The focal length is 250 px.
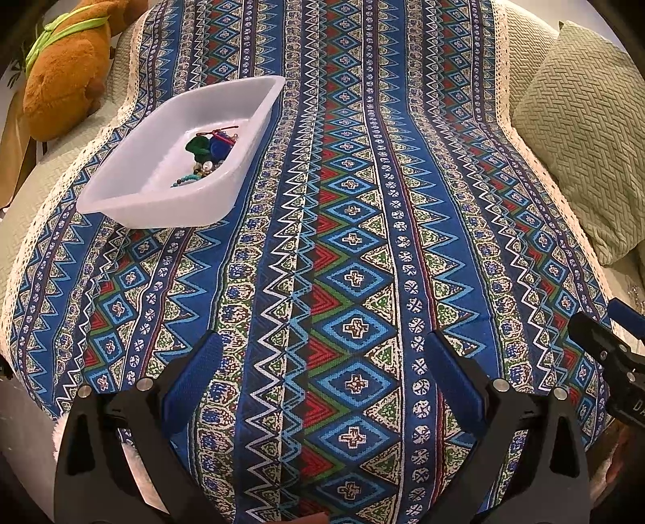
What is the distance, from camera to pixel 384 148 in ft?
0.892

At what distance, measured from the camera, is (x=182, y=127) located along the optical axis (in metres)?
0.321

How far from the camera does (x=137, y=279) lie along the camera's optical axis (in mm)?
184

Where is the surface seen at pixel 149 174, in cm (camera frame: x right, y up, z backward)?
(-23.8, 12.2, -26.7)

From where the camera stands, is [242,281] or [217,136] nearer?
[242,281]

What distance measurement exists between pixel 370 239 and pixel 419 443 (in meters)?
0.153

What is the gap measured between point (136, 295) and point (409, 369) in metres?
0.225

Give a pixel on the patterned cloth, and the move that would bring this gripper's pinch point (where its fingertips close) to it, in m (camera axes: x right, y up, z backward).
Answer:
(363,242), offset (0.033, 0.052, -0.065)

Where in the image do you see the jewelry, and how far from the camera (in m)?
(210, 149), 0.244 m

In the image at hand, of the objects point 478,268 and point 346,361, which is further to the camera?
point 478,268

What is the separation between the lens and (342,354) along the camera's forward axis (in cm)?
14.7

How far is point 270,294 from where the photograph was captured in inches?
6.79

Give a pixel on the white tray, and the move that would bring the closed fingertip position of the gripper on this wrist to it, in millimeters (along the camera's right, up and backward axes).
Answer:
[133,201], offset (-148, 83, -19)

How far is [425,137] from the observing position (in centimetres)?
29.0

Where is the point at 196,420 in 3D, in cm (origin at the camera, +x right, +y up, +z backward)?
(-8.0, -10.0, -12.0)

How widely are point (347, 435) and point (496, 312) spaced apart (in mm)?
137

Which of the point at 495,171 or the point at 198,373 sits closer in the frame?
the point at 198,373

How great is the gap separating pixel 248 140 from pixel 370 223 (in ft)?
0.409

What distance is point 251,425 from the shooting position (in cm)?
12.1

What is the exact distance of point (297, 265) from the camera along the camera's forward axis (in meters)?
0.185
